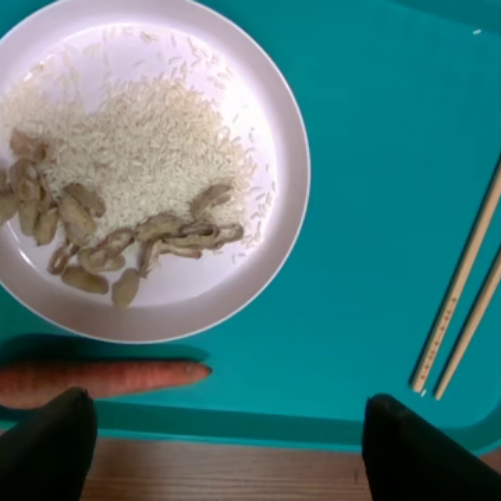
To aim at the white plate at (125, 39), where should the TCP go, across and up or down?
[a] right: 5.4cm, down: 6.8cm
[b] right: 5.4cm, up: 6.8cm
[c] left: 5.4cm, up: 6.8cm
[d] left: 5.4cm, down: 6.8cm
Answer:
[c] left: 5.4cm, up: 6.8cm
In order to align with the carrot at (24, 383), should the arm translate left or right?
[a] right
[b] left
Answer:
[b] left
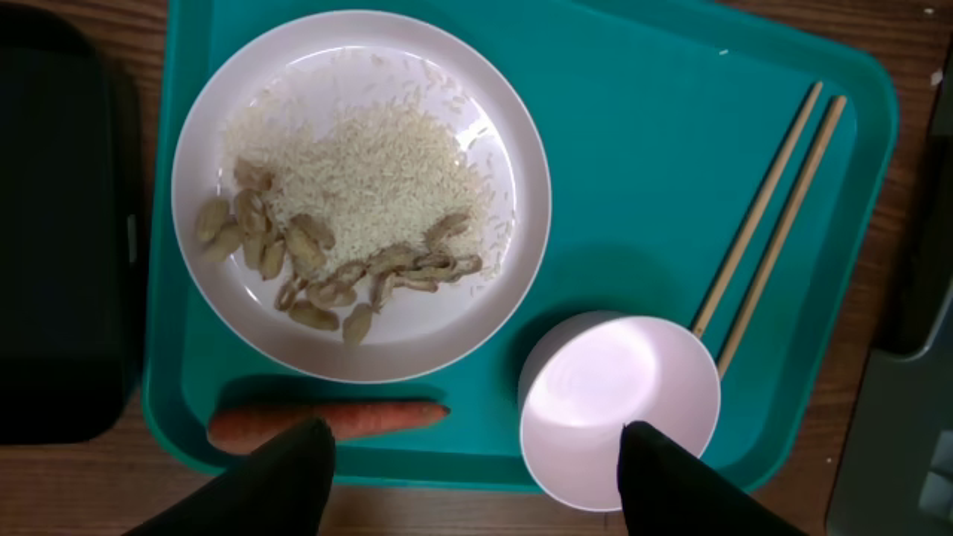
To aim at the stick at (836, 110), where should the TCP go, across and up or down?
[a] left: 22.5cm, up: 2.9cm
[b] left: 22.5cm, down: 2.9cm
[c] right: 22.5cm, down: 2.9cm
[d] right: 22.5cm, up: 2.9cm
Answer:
[d] right: 22.5cm, up: 2.9cm
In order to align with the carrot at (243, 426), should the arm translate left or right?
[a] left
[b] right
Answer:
[a] left
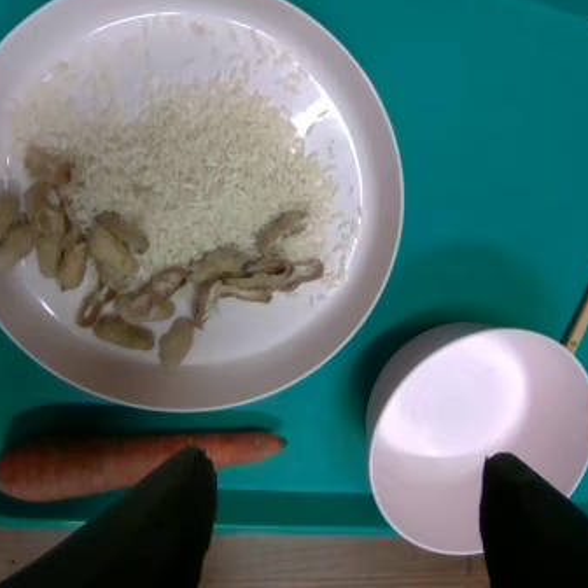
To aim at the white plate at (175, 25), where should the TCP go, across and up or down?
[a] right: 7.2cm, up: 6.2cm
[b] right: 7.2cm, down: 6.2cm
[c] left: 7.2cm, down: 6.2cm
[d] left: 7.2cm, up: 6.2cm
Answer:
[d] left: 7.2cm, up: 6.2cm
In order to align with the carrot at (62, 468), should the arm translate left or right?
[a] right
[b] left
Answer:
[b] left
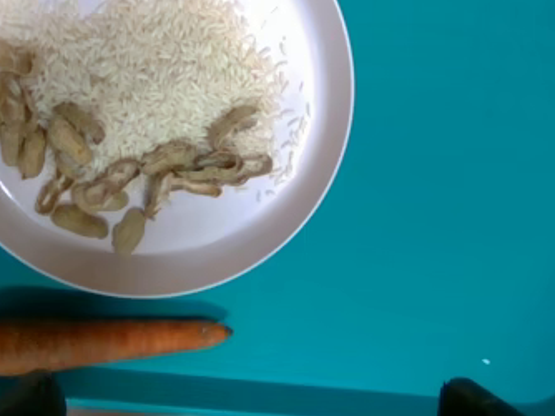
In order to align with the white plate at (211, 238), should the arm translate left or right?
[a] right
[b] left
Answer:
[b] left
